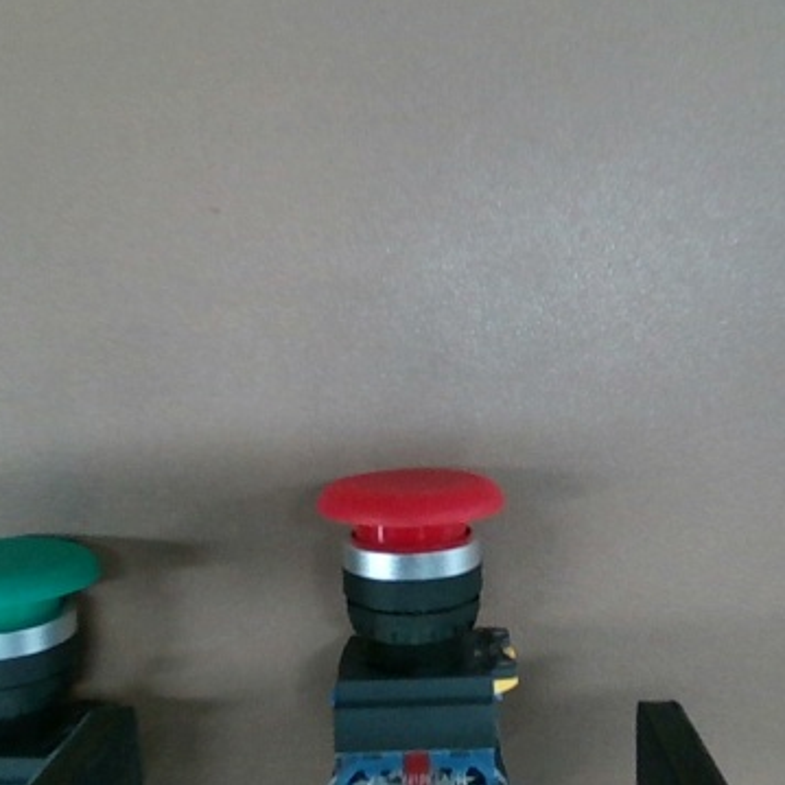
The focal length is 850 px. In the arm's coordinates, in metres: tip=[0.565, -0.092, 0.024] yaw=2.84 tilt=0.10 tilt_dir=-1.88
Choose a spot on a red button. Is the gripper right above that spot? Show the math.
Red button: at (409, 672)
Where the gripper would land: (391, 704)
Error right in the picture ≈ 0.005 m
Error up in the picture ≈ 0.006 m
Picture right, in the arm's axes = (cos(yaw), sin(yaw)) = (cos(2.84), sin(2.84)) = (-0.955, 0.297)
Picture up, in the arm's axes = (-sin(yaw), cos(yaw)) = (-0.297, -0.955)
Move = error right * picture right + error up * picture up = 0.005 * (-0.955, 0.297) + 0.006 * (-0.297, -0.955) = (-0.007, -0.004) m
New position = tip + move = (0.565, -0.092) + (-0.007, -0.004) = (0.558, -0.096) m
Length of the move = sqrt((-0.007)^2 + (-0.004)^2) = 0.008 m
Lined up (within 0.02 m)? 0.008 < 0.02, so yes
